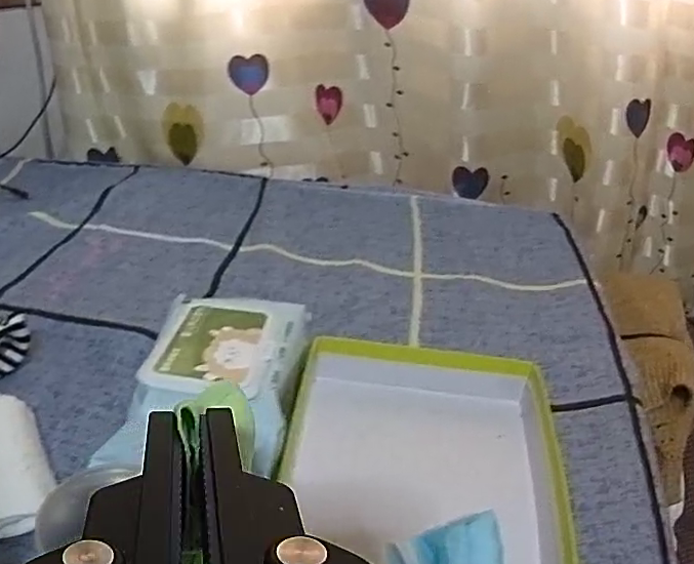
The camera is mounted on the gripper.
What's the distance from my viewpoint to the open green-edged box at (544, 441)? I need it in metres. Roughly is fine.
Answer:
0.36 metres
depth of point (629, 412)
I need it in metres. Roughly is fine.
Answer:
0.40 metres
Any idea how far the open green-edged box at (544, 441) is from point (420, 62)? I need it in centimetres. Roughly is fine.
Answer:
49 centimetres
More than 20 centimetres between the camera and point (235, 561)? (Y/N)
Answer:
N
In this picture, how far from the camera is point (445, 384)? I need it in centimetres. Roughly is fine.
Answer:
42 centimetres
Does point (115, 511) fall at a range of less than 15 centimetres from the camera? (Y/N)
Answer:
Y
